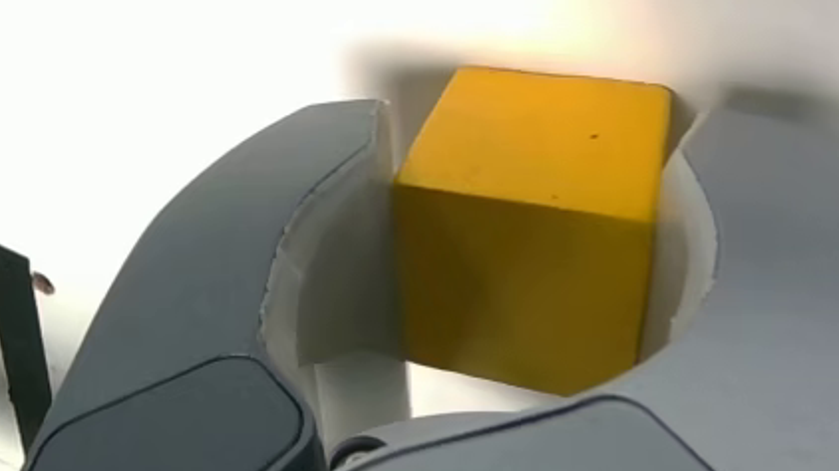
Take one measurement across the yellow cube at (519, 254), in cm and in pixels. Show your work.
Actual size ~ 5.4 cm
Edge pixels: (497, 379), (551, 74)
Size in pixels = sqrt((551 - 497)**2 + (379 - 74)**2) = 310 px
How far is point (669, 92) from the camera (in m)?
0.134
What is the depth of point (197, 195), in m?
0.098
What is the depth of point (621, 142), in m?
0.120
